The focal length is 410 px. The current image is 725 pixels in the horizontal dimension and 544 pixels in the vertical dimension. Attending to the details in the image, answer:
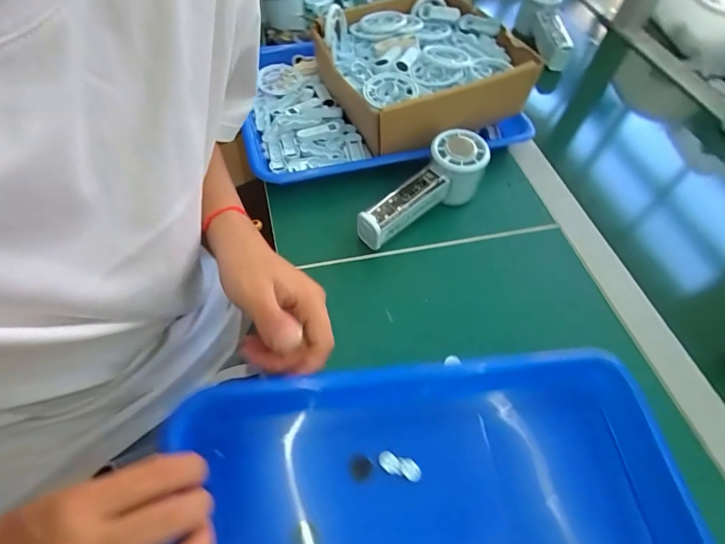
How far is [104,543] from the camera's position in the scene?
0.184 metres

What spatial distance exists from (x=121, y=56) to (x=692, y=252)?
9.121ft

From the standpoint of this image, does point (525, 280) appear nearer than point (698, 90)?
Yes

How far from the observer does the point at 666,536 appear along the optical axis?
0.899 feet

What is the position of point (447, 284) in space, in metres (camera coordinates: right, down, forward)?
(0.134, 0.020, 0.650)

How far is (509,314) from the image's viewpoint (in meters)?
0.553

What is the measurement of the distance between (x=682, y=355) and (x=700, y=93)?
16.89 inches

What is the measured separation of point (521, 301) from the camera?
1.746 feet

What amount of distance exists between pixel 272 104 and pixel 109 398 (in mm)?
372

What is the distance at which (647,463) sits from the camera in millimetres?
290

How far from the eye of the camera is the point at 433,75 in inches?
17.82

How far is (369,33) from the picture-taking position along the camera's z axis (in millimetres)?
500

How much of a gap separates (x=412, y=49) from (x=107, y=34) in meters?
0.359

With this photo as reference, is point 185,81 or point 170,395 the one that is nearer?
point 185,81

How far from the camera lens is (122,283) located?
0.253 metres

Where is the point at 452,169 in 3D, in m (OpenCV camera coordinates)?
(0.090, -0.102, 0.413)

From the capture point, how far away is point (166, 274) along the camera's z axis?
283 millimetres

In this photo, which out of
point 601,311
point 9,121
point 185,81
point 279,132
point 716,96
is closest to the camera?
point 9,121

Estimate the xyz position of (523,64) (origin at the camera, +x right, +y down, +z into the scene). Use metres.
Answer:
(0.174, -0.224, 0.447)

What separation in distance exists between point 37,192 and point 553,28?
0.713 meters

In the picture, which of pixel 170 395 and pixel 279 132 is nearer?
pixel 170 395

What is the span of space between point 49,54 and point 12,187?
57 mm

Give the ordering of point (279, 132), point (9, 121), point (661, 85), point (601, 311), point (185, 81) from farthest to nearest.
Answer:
point (661, 85) > point (279, 132) > point (601, 311) > point (185, 81) > point (9, 121)
